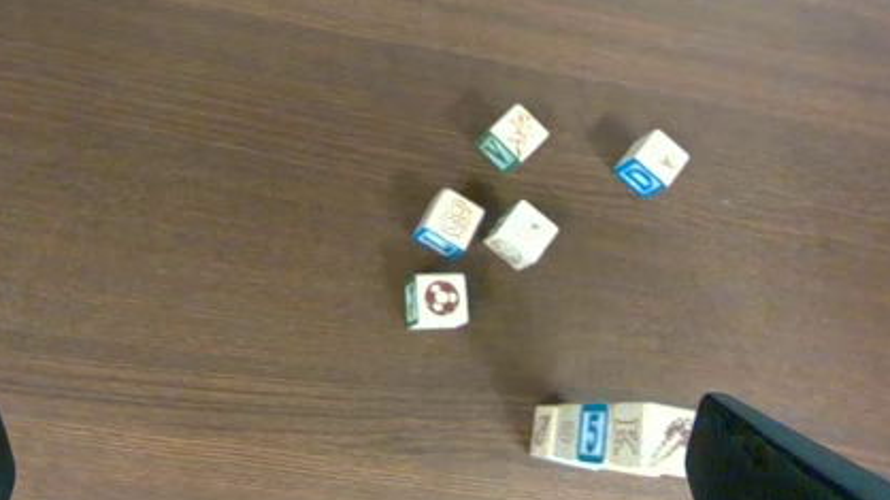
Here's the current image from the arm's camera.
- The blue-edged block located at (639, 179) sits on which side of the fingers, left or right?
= right
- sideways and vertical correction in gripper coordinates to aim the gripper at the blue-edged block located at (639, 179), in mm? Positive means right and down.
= [198, 131]
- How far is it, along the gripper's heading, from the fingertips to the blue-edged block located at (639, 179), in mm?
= 366
